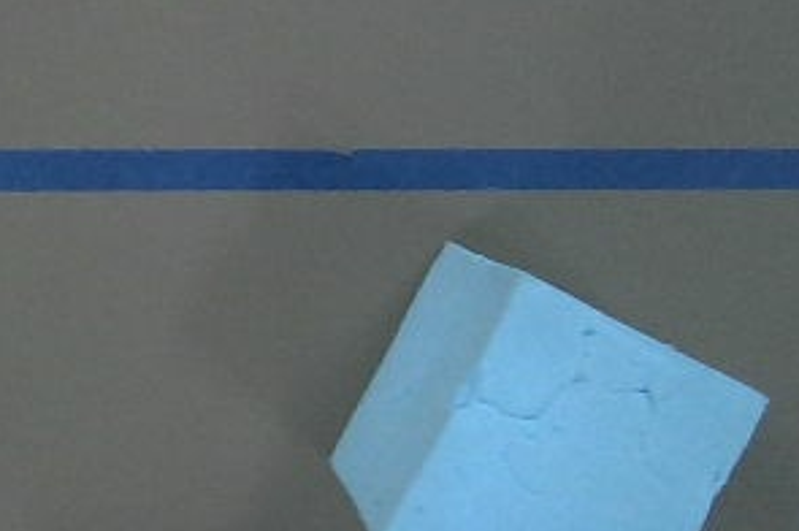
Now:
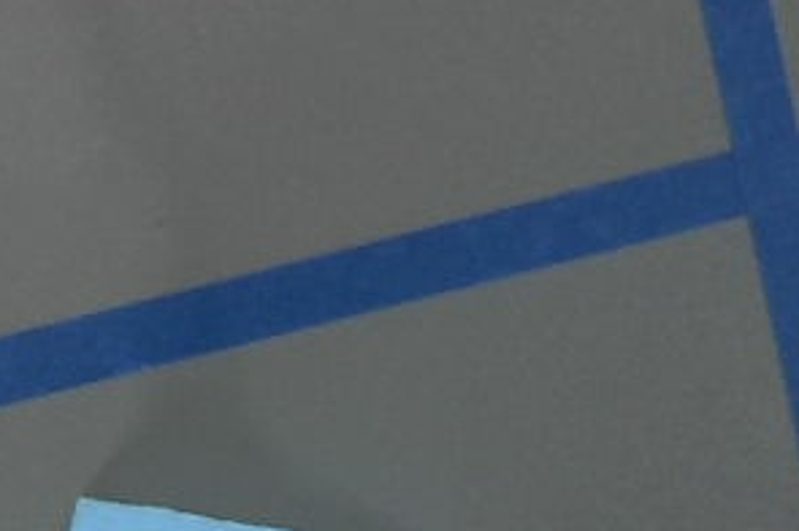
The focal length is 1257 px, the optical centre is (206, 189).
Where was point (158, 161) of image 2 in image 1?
[535, 70]
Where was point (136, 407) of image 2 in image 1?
[483, 210]
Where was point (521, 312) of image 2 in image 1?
[715, 212]
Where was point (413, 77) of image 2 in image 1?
[692, 59]
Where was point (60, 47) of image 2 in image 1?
out of view
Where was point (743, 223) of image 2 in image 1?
out of view
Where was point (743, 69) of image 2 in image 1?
out of view
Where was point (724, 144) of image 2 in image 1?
out of view
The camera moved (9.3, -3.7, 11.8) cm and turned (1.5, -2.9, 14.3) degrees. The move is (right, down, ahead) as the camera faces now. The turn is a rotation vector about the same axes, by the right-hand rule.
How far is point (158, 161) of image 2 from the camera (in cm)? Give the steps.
In image 1: (535, 70)
Lens distortion: small
With the camera's turn undone = (535, 70) rotated by (-1.5, 2.9, -14.3) degrees = (566, 15)
Disparity in x = 566 - 158 = 408 px
Pixels from centre = 566 - 206 = 360 px
Depth = (focal length * move right - pixels from centre * move ahead) / disparity = (1257 * 9.3 - 360 * 11.8) / 408 = (11690.1 - 4248) / 408 = 7442.1 / 408 = 18.2 cm
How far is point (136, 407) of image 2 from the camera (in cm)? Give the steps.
In image 1: (483, 210)
Lens distortion: small
With the camera's turn undone = (483, 210) rotated by (-1.5, 2.9, -14.3) degrees = (551, 165)
Disparity in x = 551 - 136 = 415 px
Pixels from centre = 551 - 206 = 345 px
Depth = (focal length * move right - pixels from centre * move ahead) / disparity = (1257 * 9.3 - 345 * 11.8) / 415 = (11690.1 - 4071) / 415 = 7619.1 / 415 = 18.4 cm
